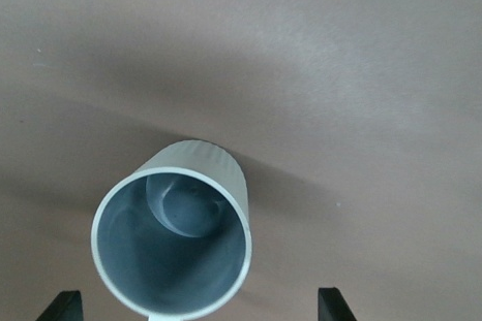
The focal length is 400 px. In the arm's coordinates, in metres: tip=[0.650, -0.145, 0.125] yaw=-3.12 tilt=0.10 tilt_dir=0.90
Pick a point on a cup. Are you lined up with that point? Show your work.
Cup: at (175, 244)
Spot straight below the gripper: (222, 200)
Gap right in the image: about -0.033 m
Gap up in the image: about -0.026 m
Image right, in the arm's axes = (cos(yaw), sin(yaw)) = (cos(-3.12), sin(-3.12)) = (-1.000, -0.022)
Image up, in the arm's axes = (-sin(yaw), cos(yaw)) = (0.022, -1.000)
Move = gap right * image right + gap up * image up = -0.033 * (-1.000, -0.022) + (-0.026) * (0.022, -1.000) = (0.032, 0.027) m
Goal = tip + move = (0.650, -0.145) + (0.032, 0.027) = (0.682, -0.118) m
Distance to move = sqrt(0.032^2 + 0.027^2) = 0.042 m
Lined up (within 0.02 m)? 0.042 >= 0.02, so no
